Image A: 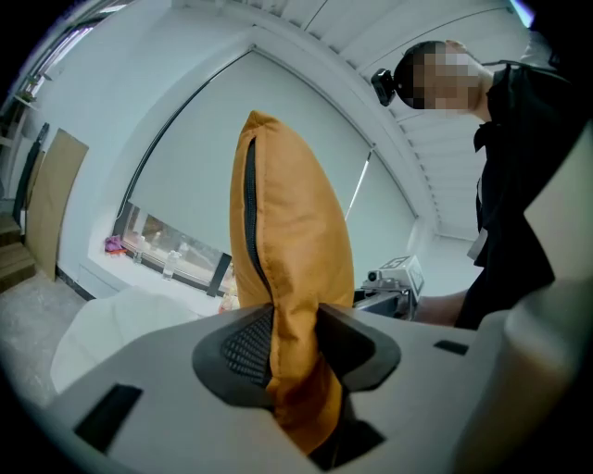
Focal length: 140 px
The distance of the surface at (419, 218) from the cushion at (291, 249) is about 320 centimeters.
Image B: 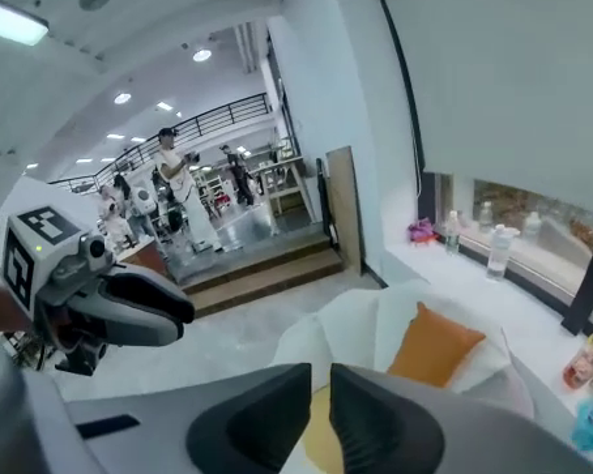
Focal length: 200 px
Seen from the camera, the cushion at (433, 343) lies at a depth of 38 centimeters.
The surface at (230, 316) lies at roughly 175 centimeters from the camera.
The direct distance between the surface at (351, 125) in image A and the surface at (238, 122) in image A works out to 122 centimeters.
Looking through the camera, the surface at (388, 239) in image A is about 182 centimeters away.
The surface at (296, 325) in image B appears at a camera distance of 77 centimeters.
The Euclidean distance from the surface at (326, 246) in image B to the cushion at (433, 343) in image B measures 167 centimeters.
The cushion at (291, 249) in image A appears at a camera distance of 10 centimeters.
